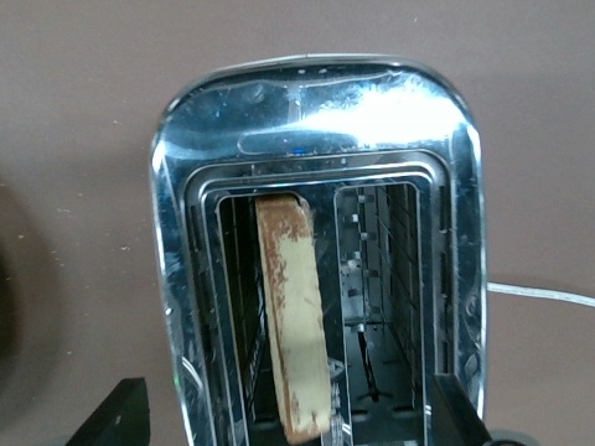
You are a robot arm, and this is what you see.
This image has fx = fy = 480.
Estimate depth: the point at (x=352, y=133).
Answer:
approx. 204 mm
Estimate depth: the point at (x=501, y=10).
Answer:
approx. 357 mm
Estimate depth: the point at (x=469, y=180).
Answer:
approx. 211 mm
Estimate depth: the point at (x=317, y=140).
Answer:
approx. 205 mm
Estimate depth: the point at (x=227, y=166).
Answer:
approx. 208 mm
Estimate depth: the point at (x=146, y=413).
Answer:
approx. 151 mm
